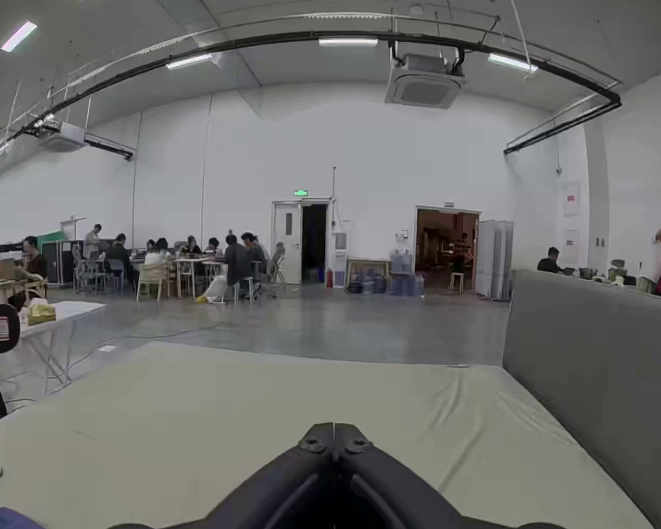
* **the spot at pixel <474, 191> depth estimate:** 677 cm
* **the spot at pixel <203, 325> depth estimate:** 370 cm
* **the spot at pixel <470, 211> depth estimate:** 681 cm
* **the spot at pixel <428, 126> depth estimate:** 679 cm
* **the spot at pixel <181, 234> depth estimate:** 756 cm
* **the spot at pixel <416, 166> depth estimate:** 690 cm
